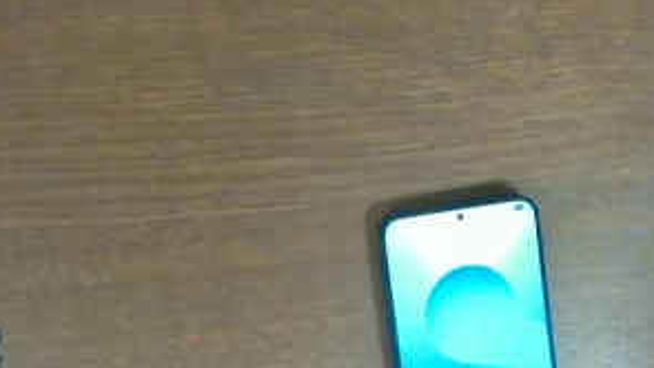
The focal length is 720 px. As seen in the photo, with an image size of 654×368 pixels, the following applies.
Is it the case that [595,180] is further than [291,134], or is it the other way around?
[595,180]

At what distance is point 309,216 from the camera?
329 mm

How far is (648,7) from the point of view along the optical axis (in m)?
0.345

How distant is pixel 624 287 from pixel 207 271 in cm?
20.2

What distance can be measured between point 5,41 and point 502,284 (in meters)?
0.244

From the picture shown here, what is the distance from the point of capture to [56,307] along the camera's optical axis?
0.317m

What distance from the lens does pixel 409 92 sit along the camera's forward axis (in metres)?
0.331

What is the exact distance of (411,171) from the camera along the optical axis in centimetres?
33.4

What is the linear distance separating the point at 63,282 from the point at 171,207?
56 mm

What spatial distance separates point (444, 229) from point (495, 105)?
0.210 ft

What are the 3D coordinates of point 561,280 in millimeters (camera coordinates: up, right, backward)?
(-46, 114, -349)

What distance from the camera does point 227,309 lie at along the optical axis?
327 millimetres

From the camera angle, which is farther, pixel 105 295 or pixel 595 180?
pixel 595 180

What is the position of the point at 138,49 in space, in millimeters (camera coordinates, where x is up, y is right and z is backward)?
(59, -82, -312)

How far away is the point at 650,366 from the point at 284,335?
0.183 meters

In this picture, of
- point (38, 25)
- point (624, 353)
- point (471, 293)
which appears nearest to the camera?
point (38, 25)

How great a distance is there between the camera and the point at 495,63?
0.336 metres

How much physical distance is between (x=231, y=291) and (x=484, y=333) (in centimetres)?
11.7

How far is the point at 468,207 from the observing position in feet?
1.080

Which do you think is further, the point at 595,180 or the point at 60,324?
the point at 595,180

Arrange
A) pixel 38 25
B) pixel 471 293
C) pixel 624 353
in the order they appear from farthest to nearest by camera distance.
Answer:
pixel 624 353
pixel 471 293
pixel 38 25

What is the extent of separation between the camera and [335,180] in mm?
329

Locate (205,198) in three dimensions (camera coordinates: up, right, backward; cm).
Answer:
(-0.6, -5.4, -32.2)
